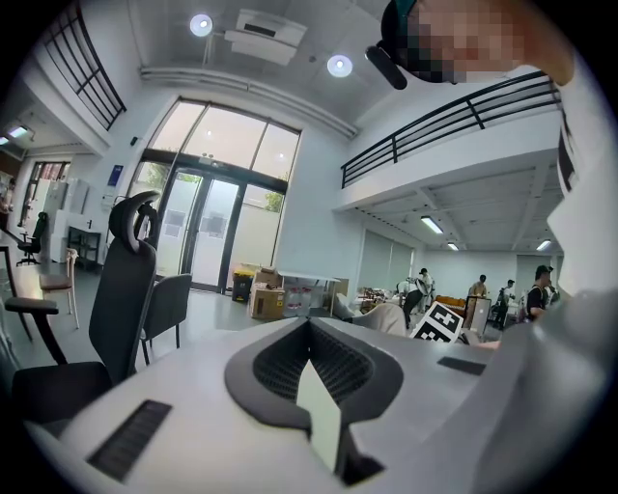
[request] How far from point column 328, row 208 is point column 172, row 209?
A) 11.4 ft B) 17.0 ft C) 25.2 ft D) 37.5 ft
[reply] A
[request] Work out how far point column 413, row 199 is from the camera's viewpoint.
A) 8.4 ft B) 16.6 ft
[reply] A
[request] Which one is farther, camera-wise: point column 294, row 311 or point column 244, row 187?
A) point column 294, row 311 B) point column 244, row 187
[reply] B
